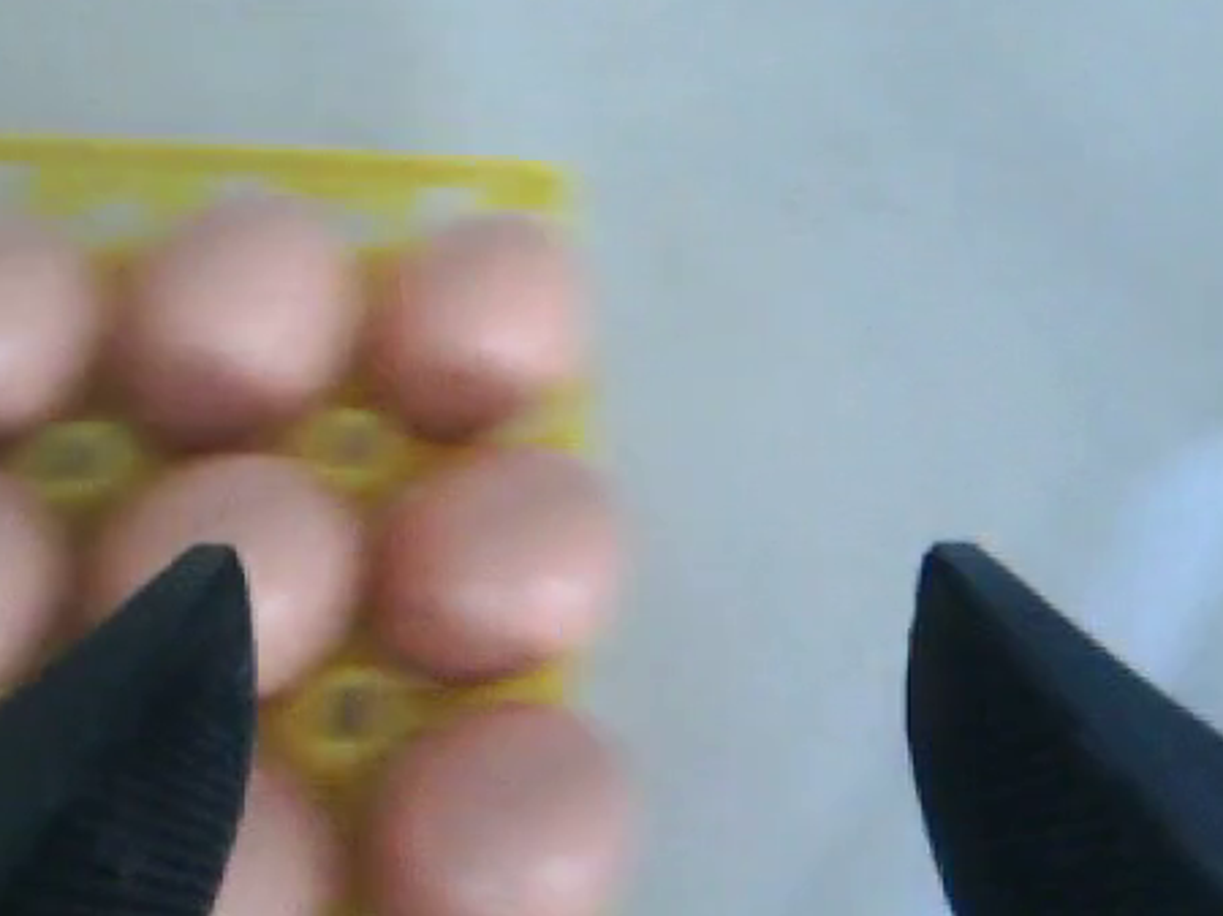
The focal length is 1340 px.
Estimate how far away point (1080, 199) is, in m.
0.415
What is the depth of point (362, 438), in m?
0.243
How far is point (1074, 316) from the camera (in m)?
0.391
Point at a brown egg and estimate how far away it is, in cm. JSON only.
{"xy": [506, 811], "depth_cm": 21.4}
